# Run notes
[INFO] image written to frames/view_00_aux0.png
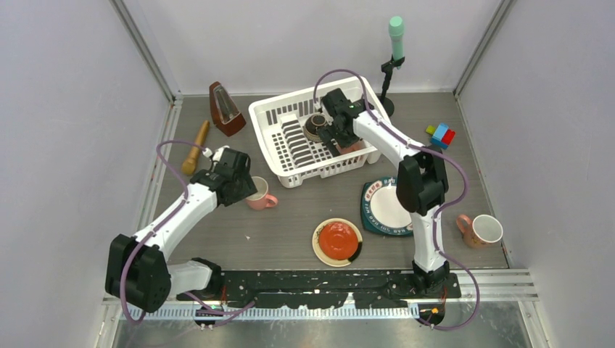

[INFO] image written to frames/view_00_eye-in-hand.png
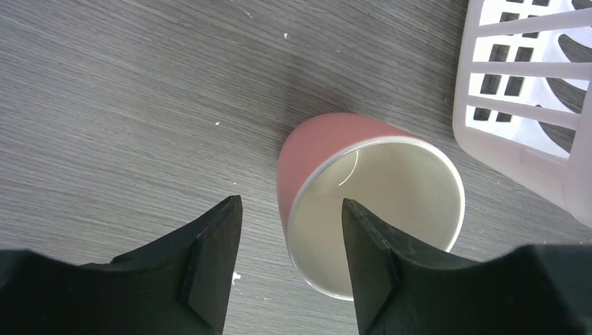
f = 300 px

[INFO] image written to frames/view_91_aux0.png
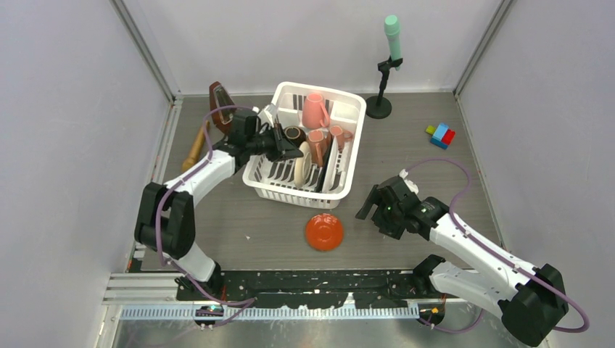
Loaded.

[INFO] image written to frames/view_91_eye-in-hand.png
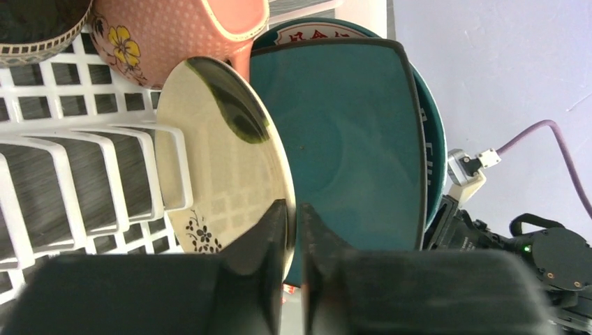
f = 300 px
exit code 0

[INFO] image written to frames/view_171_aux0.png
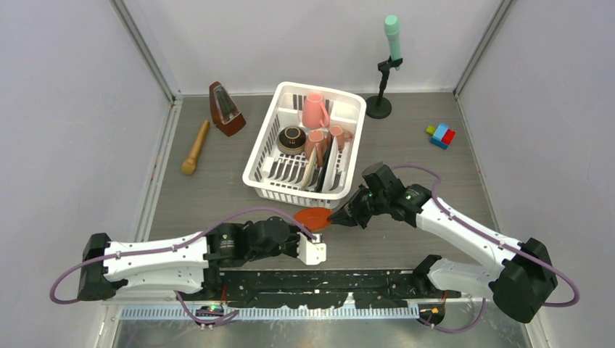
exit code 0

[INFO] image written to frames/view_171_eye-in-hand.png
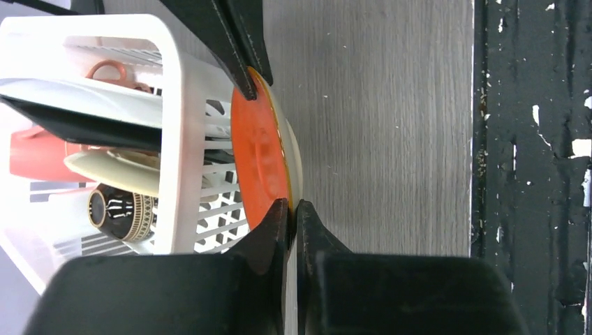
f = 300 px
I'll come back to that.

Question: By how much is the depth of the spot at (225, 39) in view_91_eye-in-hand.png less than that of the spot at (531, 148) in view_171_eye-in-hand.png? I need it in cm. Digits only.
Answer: 5.0

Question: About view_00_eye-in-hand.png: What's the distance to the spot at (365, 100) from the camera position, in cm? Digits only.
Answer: 21.7

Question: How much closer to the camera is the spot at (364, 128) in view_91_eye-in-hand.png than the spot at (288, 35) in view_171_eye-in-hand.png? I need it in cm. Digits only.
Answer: 12.8

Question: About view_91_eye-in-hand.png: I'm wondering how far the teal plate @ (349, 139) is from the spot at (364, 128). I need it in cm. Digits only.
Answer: 1.3

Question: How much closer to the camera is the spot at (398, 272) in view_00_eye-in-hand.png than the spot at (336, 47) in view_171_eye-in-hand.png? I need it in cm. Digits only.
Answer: 22.3

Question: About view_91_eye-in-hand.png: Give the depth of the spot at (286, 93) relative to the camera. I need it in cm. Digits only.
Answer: 21.7

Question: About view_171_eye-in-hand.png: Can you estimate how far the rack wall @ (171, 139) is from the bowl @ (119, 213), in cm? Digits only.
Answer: 27.6

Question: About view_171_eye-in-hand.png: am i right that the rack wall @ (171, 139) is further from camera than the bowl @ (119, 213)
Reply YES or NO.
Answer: NO

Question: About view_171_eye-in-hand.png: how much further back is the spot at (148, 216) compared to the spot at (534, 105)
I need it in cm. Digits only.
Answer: 21.6

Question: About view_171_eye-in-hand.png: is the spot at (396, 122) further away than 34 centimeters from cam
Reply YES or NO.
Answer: NO

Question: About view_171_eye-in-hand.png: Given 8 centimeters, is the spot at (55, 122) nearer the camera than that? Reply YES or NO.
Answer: NO

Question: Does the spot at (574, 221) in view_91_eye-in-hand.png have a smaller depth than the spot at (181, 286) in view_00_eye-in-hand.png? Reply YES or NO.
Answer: NO

